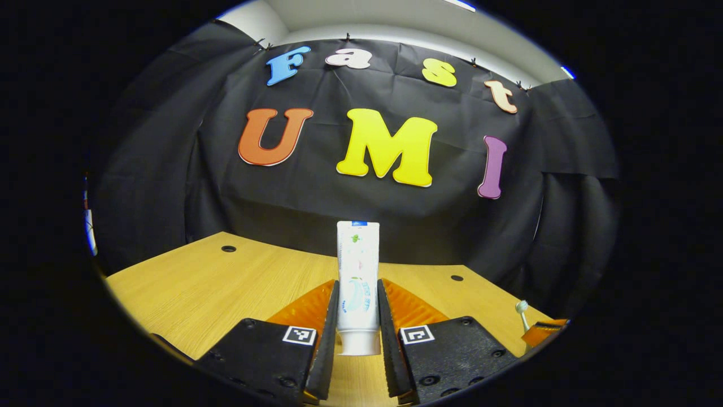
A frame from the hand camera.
> is the camera less than 470 mm away from pixel (329, 204)
Answer yes or no.
no
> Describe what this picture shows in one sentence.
A gripper holds a white tube upright over a wooden table, with colorful letters spelling "Fast UMI" on a black curtain behind it.
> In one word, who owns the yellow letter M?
Unknown
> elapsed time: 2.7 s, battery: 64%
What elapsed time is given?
The elapsed time given is 2.7 s.
> distance camera the toothpaste at (358, 283)
Answer in mm. A rough figure will do.
117
> Need the farther of pixel (470, 322) and pixel (282, 217) from the camera.
pixel (282, 217)
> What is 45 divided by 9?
45 divided by 9 is 5.
> How far is it from the toothpaste at (358, 283) over to pixel (282, 217), in mm? A rough figure will do.
537
